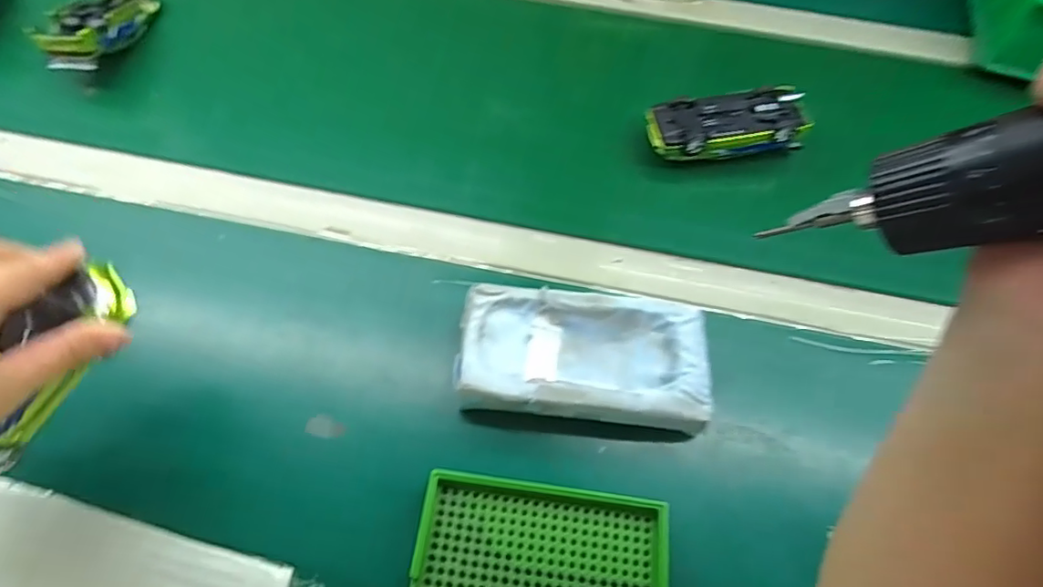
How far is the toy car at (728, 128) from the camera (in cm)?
46.4
